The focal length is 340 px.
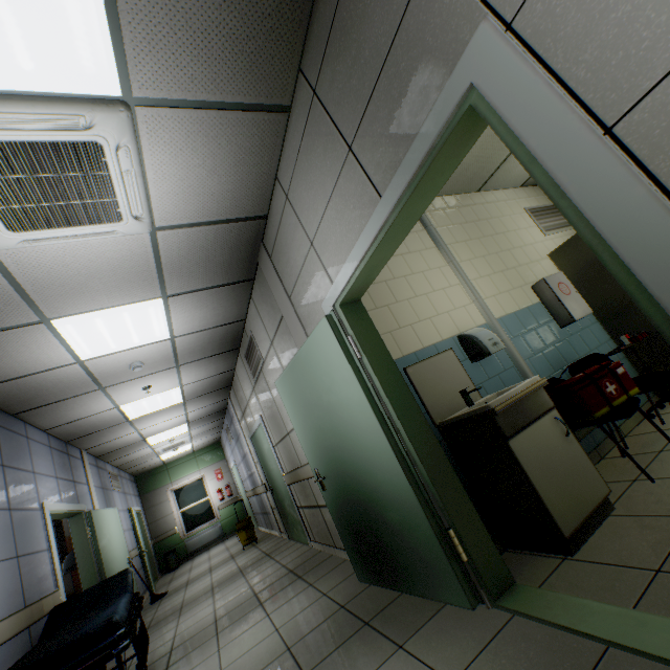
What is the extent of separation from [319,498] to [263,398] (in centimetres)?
178

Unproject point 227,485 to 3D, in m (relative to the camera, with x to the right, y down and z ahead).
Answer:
(-3.98, 5.58, 12.44)

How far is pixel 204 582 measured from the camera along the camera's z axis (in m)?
6.50

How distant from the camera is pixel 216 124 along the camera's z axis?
216cm

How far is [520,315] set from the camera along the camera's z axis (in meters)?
3.71

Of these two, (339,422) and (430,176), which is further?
(339,422)

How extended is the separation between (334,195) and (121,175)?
135 cm

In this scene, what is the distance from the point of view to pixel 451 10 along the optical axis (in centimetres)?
122

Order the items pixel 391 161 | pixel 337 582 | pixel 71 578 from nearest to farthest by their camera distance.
pixel 391 161 < pixel 337 582 < pixel 71 578

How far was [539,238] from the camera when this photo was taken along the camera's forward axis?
4.57m

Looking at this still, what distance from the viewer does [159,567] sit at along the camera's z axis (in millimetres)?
10930

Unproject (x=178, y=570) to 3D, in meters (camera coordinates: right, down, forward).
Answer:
(-4.74, 7.13, 10.16)

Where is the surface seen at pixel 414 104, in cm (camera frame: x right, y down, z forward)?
(35, -101, 147)

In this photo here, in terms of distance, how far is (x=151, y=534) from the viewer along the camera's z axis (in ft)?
36.9

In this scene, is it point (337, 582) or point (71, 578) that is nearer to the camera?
point (337, 582)

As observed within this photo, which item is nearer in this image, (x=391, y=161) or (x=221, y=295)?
(x=391, y=161)

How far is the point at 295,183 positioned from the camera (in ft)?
8.33

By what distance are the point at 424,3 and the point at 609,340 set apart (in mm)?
4272

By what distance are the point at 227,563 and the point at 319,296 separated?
7265 millimetres

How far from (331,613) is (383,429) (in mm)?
1808

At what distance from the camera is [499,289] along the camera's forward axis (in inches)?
149

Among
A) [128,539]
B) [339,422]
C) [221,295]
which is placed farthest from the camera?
[128,539]

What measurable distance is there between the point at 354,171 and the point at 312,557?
4.84 metres
